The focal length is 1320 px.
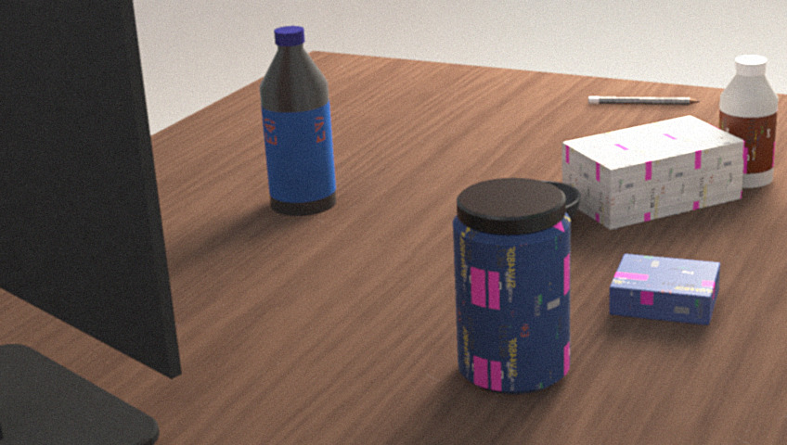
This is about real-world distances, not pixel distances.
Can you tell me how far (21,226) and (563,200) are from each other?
1.260 ft

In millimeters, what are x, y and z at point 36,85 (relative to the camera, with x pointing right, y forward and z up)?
(-206, 762, 79)

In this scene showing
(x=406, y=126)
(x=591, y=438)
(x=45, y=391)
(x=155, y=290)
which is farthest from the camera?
(x=406, y=126)

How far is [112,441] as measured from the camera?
949 mm

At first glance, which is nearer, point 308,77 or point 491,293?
point 491,293

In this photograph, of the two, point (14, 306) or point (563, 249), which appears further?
point (14, 306)

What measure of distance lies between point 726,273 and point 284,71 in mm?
464

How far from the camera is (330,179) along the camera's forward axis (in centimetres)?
135.0

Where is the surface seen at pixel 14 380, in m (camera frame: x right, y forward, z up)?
(-0.299, 1.039, -0.125)

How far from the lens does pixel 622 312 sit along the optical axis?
1105 mm

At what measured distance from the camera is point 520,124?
61.86 inches

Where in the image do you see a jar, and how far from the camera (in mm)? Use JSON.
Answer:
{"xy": [512, 285], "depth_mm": 957}

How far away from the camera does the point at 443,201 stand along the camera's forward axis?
136.1 cm

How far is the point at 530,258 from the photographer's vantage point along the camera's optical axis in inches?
37.38

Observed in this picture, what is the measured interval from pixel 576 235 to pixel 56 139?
62.5cm

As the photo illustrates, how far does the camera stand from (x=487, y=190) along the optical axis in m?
0.990

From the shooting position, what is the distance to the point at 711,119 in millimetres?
1554

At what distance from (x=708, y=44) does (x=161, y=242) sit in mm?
3739
